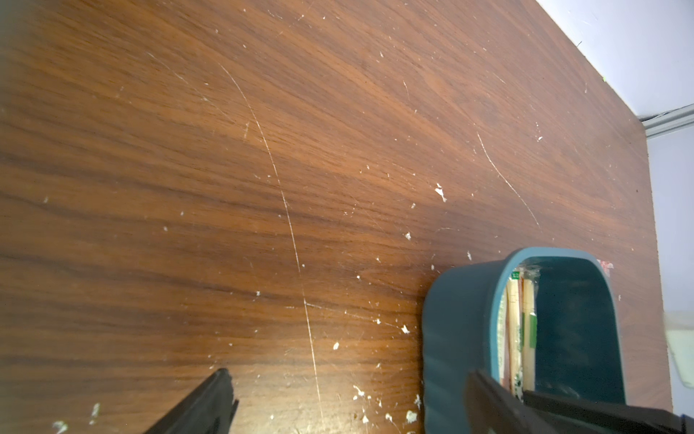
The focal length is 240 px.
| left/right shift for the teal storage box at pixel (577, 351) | Right by 8.0 inches. |
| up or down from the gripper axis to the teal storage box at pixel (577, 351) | Down. |
